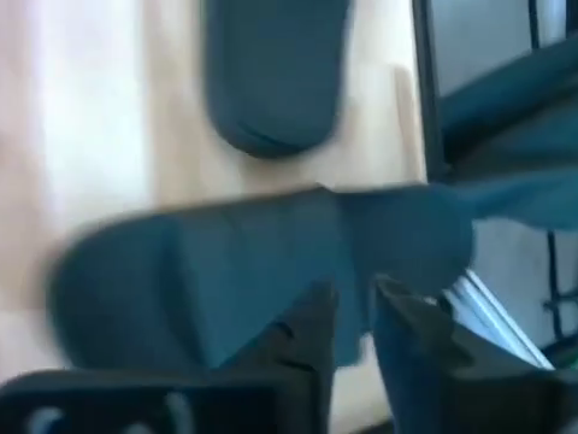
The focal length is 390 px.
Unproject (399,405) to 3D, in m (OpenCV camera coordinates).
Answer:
(0.023, 0.039, 0.078)

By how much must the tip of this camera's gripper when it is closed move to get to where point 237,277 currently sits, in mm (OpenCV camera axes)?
(-40, 6, 59)

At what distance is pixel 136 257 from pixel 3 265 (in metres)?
0.061

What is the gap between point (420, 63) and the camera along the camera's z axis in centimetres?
30.4

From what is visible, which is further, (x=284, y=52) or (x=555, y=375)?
(x=284, y=52)

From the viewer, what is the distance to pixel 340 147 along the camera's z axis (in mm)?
264

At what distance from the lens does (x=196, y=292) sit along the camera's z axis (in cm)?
16.1

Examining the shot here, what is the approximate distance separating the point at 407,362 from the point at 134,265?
128 millimetres

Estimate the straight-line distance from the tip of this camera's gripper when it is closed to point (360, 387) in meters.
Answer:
0.184

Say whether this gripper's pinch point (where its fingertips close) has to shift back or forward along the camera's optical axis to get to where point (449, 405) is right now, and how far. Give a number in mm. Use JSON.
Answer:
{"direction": "back", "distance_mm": 53}

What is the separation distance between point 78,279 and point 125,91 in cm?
9.7

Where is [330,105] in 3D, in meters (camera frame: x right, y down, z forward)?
(0.026, -0.069, 0.241)

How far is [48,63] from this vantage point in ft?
0.617

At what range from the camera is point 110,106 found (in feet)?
0.653

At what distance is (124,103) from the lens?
202 mm

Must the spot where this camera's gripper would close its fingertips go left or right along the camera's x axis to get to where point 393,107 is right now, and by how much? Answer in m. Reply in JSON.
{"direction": "right", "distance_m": 0.060}

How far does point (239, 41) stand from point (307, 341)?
0.191m

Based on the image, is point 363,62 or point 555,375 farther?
point 363,62

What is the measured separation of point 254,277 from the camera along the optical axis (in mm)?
170

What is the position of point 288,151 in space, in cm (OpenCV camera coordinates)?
(0.0, -3.9, 23.1)

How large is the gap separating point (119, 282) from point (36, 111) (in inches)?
3.51

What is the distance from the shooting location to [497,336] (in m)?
0.244

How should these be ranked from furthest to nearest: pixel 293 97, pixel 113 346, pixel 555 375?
pixel 293 97 → pixel 113 346 → pixel 555 375

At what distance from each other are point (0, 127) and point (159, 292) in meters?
0.101

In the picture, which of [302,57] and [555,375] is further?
[302,57]

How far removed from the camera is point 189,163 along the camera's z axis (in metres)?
0.216

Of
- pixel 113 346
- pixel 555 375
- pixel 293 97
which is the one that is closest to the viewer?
pixel 555 375
